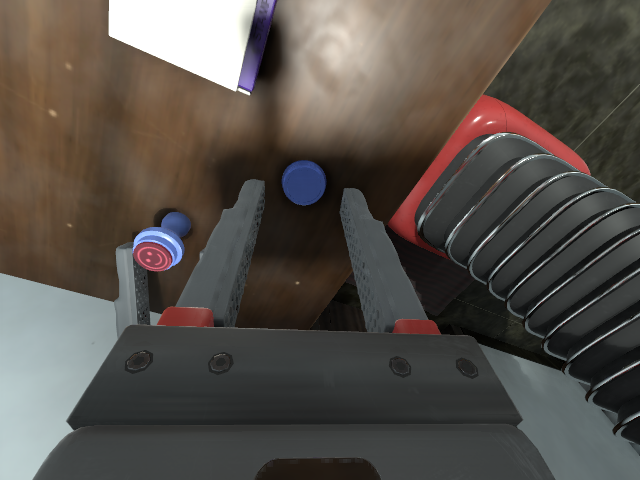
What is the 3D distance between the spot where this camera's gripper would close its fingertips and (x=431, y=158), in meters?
0.09

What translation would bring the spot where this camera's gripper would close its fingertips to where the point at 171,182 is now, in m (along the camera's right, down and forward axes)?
(-0.088, -0.012, 0.015)

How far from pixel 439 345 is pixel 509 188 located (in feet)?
2.48

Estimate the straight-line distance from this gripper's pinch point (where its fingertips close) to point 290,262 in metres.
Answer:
0.07

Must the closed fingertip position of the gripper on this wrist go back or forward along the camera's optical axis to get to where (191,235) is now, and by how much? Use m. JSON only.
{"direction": "forward", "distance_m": 0.039}

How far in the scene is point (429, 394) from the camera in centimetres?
5.4

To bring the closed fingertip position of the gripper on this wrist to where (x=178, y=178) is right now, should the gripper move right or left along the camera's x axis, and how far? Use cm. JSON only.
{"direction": "left", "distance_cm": 8.2}

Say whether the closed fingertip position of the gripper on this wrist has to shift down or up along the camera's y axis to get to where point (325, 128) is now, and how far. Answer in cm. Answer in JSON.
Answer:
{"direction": "up", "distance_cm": 4.2}

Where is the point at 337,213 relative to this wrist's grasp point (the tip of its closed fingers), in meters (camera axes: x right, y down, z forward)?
(0.022, 0.006, 0.035)

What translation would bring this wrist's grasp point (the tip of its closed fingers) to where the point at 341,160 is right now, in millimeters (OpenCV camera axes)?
(24, -26, 13)

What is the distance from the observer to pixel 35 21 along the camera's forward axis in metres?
0.13

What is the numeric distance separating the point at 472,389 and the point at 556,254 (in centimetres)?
71.5

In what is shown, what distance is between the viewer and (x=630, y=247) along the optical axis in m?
0.51

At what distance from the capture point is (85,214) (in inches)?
7.52

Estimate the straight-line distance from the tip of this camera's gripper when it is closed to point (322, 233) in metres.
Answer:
0.05

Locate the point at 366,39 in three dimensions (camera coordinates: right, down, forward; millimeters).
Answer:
(24, -104, 144)

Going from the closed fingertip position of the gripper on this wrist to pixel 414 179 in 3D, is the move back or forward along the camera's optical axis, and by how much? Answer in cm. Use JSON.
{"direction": "forward", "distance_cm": 2.3}

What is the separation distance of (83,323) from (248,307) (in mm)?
666

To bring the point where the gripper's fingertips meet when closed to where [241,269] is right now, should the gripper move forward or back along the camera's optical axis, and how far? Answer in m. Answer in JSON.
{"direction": "back", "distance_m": 0.065}

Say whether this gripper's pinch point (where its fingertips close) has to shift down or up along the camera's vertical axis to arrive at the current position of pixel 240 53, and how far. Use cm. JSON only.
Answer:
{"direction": "up", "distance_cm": 6.5}
